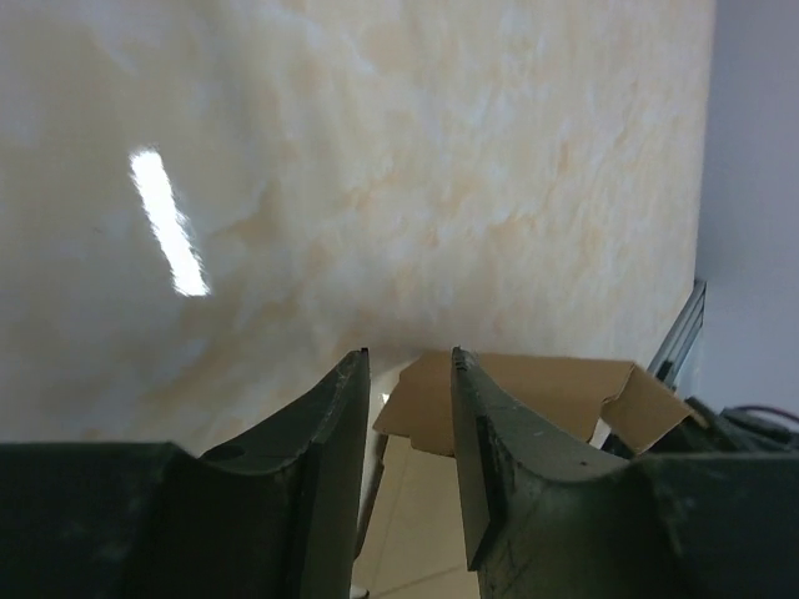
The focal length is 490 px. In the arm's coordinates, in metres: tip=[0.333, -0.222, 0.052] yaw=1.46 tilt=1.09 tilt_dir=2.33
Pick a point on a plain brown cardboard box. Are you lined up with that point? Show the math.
Plain brown cardboard box: pixel (572, 392)
Going straight down, the gripper lands at: (335, 347)
Offset right in the image ≈ 0.044 m
Offset up in the image ≈ -0.013 m
Image right, in the arm's axes = (cos(yaw), sin(yaw)) = (cos(1.46), sin(1.46)) = (0.111, 0.994)
Image up, in the arm's axes = (-sin(yaw), cos(yaw)) = (-0.994, 0.111)
Move = offset right * image right + offset up * image up = 0.044 * (0.111, 0.994) + (-0.013) * (-0.994, 0.111) = (0.018, 0.042) m
Goal = tip + move = (0.333, -0.222) + (0.018, 0.042) = (0.351, -0.180) m
Distance to move = sqrt(0.018^2 + 0.042^2) = 0.046 m
Lined up (within 0.02 m)? 0.046 >= 0.02, so no
